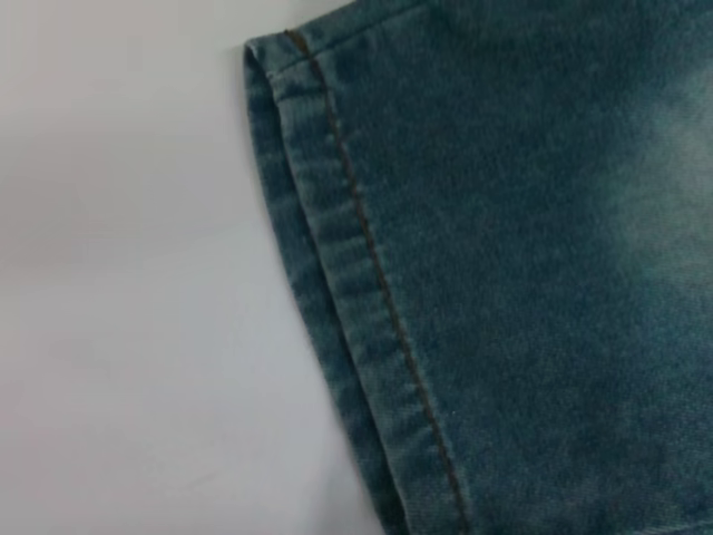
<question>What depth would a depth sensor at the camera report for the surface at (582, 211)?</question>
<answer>Around 215 mm.</answer>
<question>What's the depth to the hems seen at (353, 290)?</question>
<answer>Around 217 mm.</answer>
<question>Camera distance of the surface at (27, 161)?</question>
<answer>Around 227 mm.</answer>
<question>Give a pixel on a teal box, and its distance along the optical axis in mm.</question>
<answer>No teal box in view, so I can't say.</answer>
